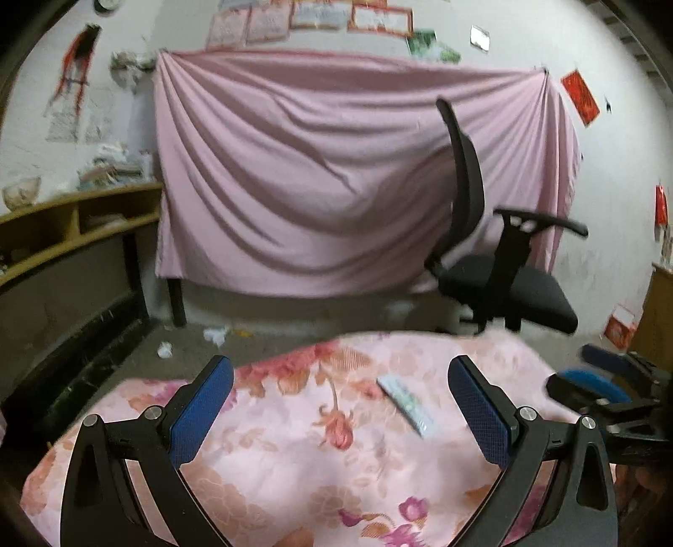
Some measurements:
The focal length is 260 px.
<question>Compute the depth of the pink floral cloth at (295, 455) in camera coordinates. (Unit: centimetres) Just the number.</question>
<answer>16.2</answer>
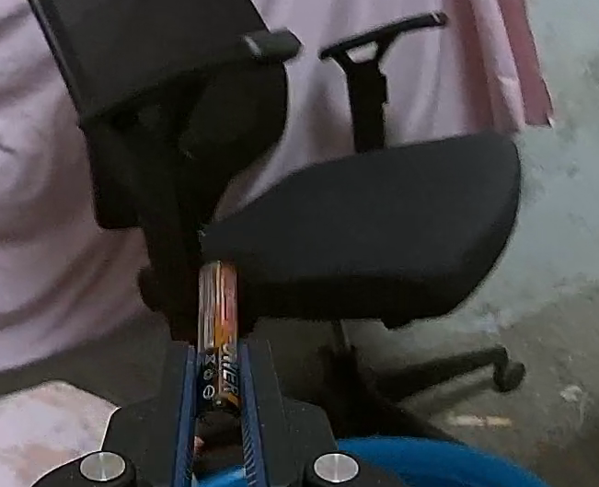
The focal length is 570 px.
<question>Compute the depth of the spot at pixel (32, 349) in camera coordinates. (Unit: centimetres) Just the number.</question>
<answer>105.1</answer>
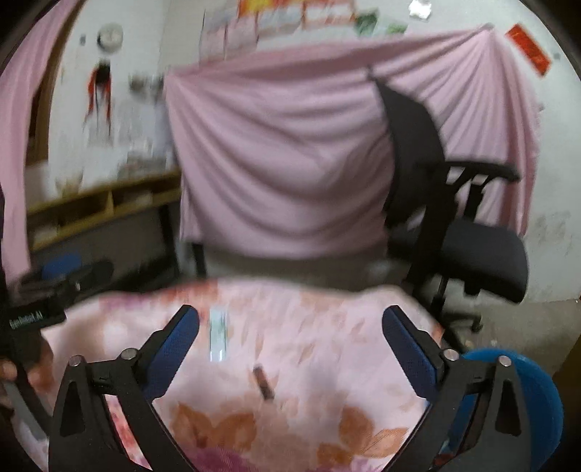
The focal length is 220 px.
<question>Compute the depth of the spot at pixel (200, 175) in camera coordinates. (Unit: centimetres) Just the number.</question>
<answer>106.7</answer>
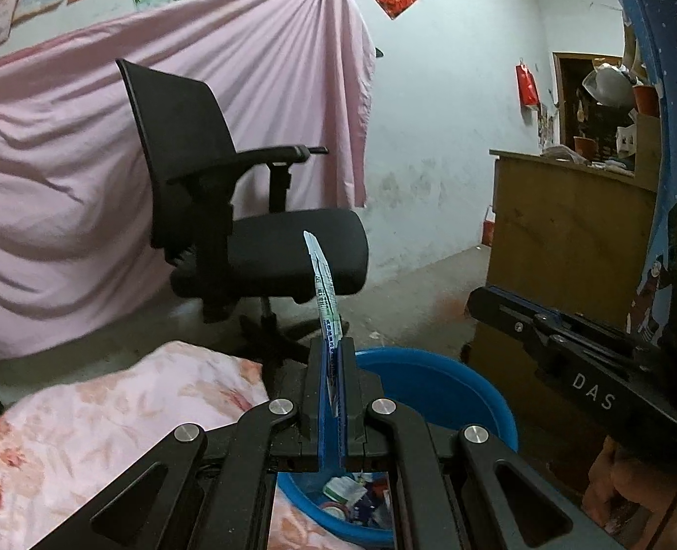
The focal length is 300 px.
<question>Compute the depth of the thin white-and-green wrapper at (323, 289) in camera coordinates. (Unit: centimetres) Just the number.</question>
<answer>12.3</answer>
